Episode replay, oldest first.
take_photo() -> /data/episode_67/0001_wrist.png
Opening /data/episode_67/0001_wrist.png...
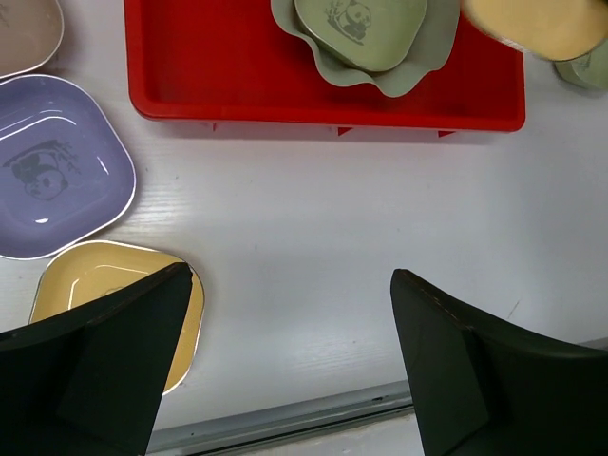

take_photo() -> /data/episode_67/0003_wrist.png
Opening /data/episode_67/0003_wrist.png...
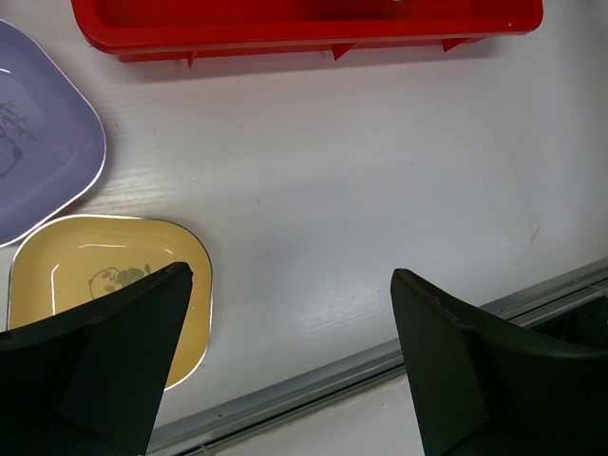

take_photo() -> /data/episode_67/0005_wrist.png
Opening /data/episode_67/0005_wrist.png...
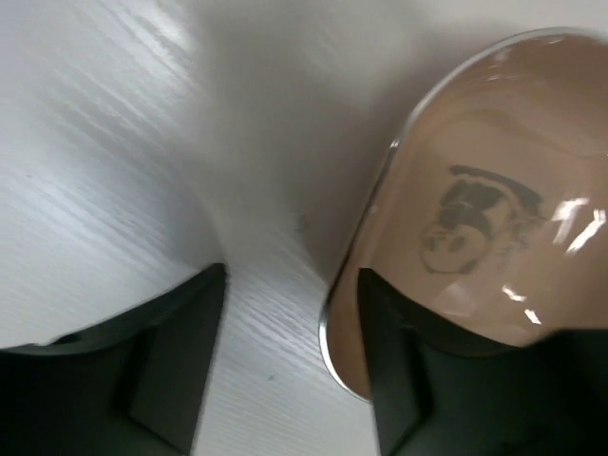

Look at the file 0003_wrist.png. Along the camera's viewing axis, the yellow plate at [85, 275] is 31 centimetres out.
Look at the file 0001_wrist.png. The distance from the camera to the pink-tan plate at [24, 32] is 34 centimetres.
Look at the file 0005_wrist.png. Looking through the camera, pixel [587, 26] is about 14 centimetres away.
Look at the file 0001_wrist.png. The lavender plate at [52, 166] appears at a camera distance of 35 centimetres.
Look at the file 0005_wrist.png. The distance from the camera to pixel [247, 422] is 20 centimetres.
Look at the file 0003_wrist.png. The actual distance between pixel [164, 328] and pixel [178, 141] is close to 24 centimetres.
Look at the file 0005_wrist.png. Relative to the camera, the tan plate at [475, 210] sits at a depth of 15 centimetres.
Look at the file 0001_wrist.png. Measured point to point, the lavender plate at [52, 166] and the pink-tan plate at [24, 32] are 12 centimetres apart.
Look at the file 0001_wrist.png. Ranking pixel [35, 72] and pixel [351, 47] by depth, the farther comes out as pixel [351, 47].
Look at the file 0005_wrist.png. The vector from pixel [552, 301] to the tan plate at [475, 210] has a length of 7 centimetres.
